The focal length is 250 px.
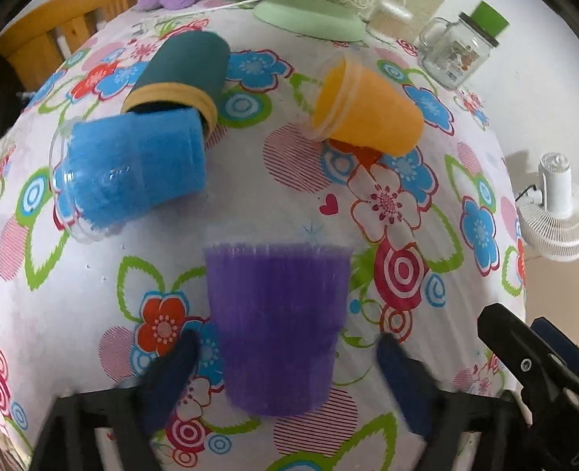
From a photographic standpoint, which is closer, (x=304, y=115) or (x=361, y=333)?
(x=361, y=333)

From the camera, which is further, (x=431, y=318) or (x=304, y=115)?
(x=304, y=115)

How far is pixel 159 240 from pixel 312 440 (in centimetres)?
16.6

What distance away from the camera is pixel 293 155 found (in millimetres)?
178

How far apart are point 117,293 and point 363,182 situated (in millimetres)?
192

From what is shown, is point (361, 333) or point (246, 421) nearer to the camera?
point (246, 421)

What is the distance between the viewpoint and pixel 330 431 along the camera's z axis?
124 millimetres

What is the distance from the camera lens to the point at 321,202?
17.1 centimetres

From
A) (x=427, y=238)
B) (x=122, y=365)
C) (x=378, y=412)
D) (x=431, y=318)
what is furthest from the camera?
(x=427, y=238)

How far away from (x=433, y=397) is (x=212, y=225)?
147 mm

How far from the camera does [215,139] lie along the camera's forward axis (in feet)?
0.559

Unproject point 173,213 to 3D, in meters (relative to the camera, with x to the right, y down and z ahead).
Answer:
(-0.075, -0.016, 0.148)

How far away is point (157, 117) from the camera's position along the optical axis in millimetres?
105

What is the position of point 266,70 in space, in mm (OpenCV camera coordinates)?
(-22, -166, 206)

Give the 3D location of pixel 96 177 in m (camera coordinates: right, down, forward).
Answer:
(-0.089, -0.030, 0.087)

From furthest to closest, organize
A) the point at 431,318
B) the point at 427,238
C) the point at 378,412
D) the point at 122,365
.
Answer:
the point at 427,238
the point at 431,318
the point at 378,412
the point at 122,365

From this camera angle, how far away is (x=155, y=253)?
13.8cm

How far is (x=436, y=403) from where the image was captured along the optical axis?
0.186 ft

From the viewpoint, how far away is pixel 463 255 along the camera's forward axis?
18.8cm

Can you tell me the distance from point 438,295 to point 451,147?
183 mm

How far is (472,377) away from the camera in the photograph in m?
0.156

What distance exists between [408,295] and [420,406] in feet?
0.367

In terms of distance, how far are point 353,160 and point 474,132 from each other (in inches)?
10.21
